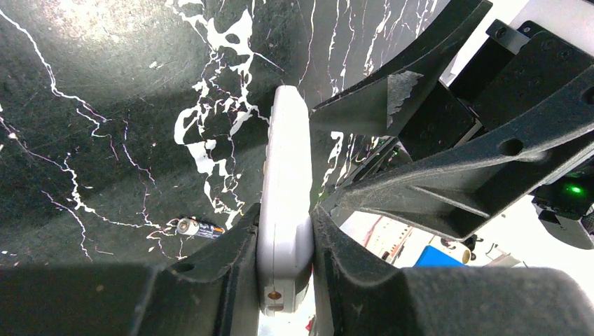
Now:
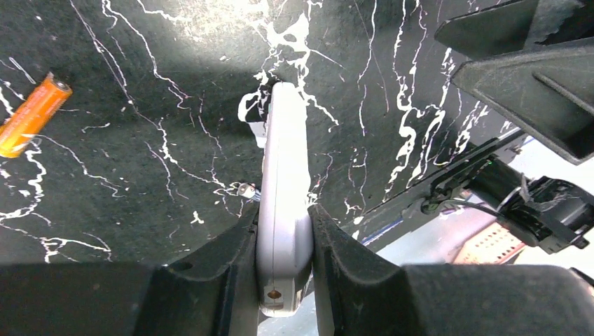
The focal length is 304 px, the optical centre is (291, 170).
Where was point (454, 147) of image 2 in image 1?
[370, 143]
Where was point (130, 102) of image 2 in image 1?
[12, 136]
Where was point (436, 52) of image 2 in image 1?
[361, 54]
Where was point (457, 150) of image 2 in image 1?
[372, 146]
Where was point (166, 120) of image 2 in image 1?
[75, 156]
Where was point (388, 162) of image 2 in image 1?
[321, 166]
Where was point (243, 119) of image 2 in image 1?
[180, 141]
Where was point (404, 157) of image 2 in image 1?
[334, 159]
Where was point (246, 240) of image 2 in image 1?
on the gripper
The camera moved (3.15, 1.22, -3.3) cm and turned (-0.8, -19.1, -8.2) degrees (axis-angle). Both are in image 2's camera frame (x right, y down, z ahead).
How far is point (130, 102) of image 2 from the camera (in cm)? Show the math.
Same point in image 1: (12, 136)
Lens distortion: small
Without the rotation = (12, 136) rotated by (0.8, 19.1, 8.2) degrees = (165, 113)
Shift in x = 165 - 130 = 35 px
Pixels from centre = 165 - 291 = -126 px
Depth = (focal length * move right - pixels from centre * move ahead) / shift = (304 * 3.15 - (-126) * (-3.3)) / 35 = (957.6 - 415.8) / 35 = 541.8 / 35 = 15.5 cm
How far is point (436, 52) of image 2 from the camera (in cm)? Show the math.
Same point in image 1: (361, 54)
Lens distortion: small
Without the rotation = (361, 54) rotated by (0.8, 19.1, 8.2) degrees = (502, 51)
Shift in x = 502 - 436 = 66 px
Pixels from centre = 502 - 291 = 211 px
Depth = (focal length * move right - pixels from centre * move ahead) / shift = (304 * 3.15 - 211 * (-3.3)) / 66 = (957.6 - (-696.3)) / 66 = 1653.9 / 66 = 25.1 cm
